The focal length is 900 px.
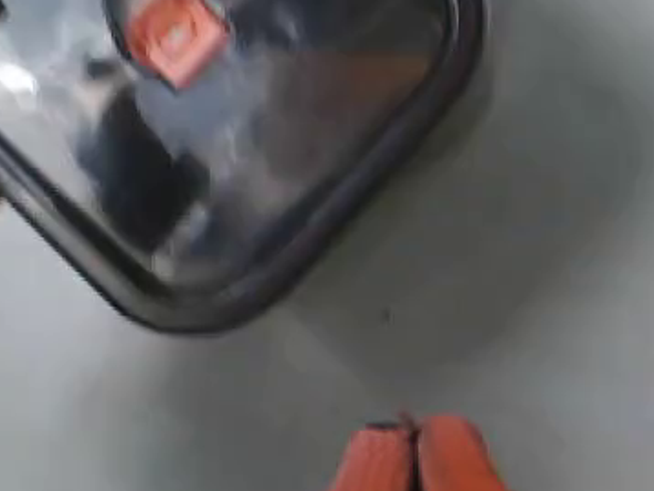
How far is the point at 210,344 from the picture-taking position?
355mm

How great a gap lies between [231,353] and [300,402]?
35 millimetres

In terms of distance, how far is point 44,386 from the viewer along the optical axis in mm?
381

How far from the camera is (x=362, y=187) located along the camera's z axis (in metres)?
0.277

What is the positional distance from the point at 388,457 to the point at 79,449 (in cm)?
29.0

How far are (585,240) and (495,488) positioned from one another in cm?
22.2

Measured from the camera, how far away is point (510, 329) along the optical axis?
1.010 feet

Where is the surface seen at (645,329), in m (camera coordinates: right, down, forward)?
(0.105, 0.028, 0.290)

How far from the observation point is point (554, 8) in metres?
0.328

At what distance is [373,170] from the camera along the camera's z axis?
0.905 feet

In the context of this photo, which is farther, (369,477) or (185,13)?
(185,13)

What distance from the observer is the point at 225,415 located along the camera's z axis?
0.346 metres

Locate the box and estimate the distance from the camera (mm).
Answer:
(470, 11), 270 mm

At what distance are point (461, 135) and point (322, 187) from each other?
3.07 inches

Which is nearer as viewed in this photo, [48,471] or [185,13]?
[185,13]

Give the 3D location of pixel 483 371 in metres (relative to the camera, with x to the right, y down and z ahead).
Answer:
(0.054, 0.044, 0.309)

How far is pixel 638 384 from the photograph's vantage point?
287 millimetres

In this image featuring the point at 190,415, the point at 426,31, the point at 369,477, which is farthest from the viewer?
the point at 190,415
